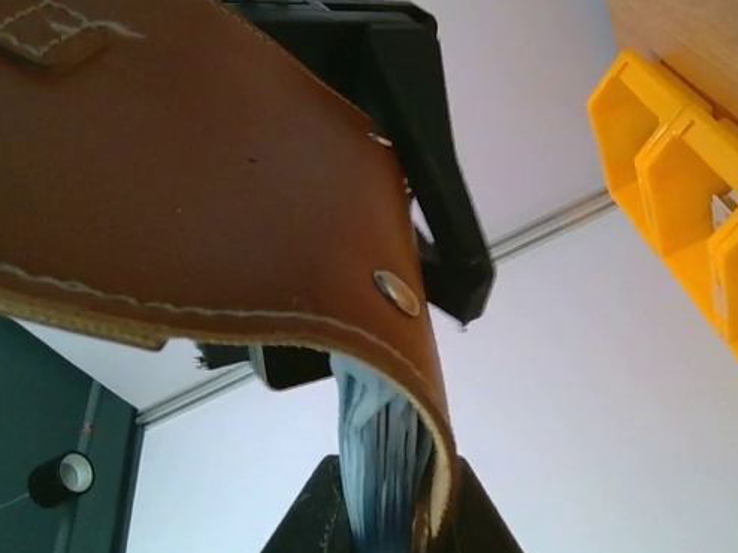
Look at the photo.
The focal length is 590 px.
Prompt: At what distance from the camera does the blue-grey sleeves at pixel (x=378, y=510) appear? Round it. Use a full sentence.
Response: In this image, the depth of the blue-grey sleeves at pixel (x=378, y=510) is roughly 8 cm.

Prompt: camera-to-surface at (x=655, y=271) minus camera-to-surface at (x=289, y=15)? Round it. Use a full sentence.
Response: Along the optical axis, the surface at (x=655, y=271) is offset behind the surface at (x=289, y=15) by 63 cm.

Prompt: What margin of depth does the surface at (x=572, y=393) have over the surface at (x=278, y=3)? Round it. Use a full sentence.
Response: The extra depth of the surface at (x=572, y=393) over the surface at (x=278, y=3) is 57 cm.

